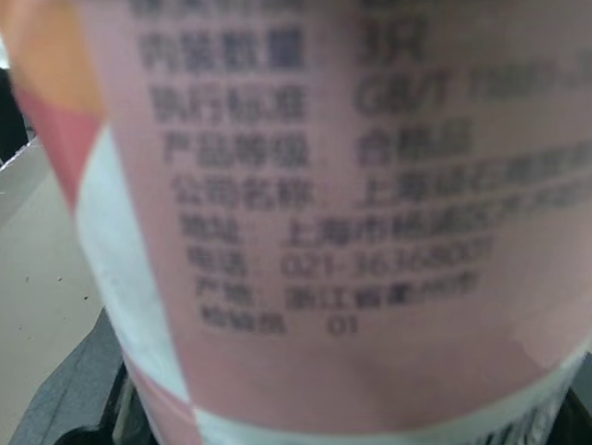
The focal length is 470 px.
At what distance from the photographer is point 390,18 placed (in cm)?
3.6

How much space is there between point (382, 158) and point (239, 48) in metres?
0.015

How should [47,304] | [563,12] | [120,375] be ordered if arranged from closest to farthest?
[563,12] < [120,375] < [47,304]

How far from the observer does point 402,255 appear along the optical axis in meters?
0.043

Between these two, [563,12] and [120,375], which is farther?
[120,375]

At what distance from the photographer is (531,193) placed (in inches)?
1.66

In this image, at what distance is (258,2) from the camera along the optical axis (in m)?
0.036

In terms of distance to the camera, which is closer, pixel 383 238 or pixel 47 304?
pixel 383 238

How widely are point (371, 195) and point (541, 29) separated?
18 mm

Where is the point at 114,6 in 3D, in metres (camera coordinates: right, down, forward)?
(-0.015, -0.017, 0.037)

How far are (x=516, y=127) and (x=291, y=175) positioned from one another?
0.019 meters

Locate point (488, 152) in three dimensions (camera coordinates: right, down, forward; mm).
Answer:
(16, -6, 40)

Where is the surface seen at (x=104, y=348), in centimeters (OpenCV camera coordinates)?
(-2.8, 1.9, 6.7)

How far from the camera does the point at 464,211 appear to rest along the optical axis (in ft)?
0.137

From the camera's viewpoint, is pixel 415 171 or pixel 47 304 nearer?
pixel 415 171

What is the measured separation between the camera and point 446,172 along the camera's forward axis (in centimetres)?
4.0

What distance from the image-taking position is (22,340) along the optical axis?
11.9cm

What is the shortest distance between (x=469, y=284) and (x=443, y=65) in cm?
2.1

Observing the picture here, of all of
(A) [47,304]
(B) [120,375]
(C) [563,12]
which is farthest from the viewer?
(A) [47,304]

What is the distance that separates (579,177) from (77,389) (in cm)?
6.4

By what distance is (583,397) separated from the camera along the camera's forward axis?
63 millimetres

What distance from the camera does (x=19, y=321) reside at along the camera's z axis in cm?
12.5
